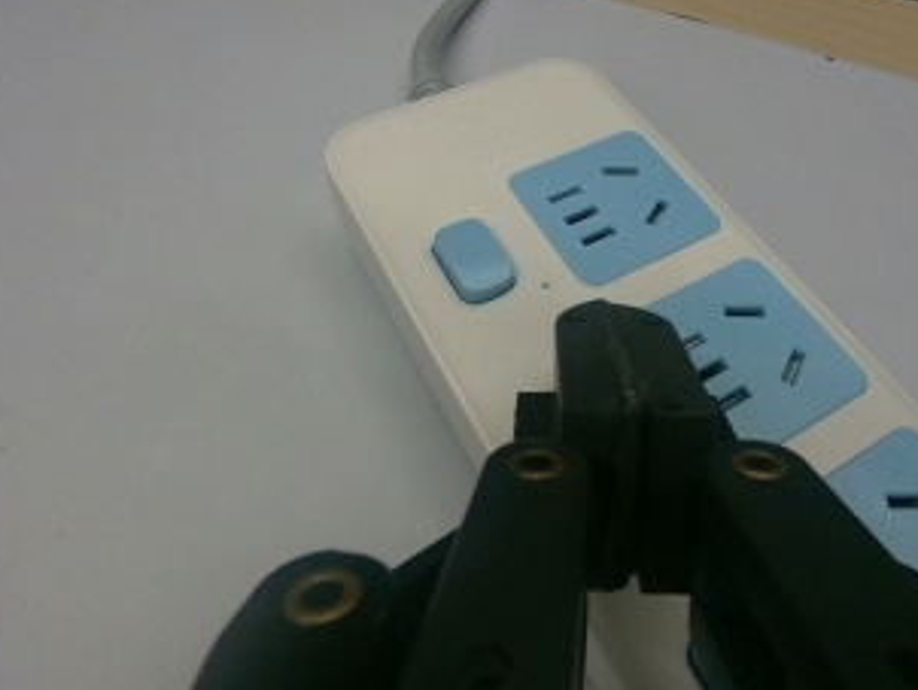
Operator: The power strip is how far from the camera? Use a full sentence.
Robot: The estimated depth of the power strip from the camera is 136mm.
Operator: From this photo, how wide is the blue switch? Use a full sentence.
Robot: The real width of the blue switch is roughly 12mm.
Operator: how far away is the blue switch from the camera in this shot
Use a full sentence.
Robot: Measured from the camera, the blue switch is 126mm away.
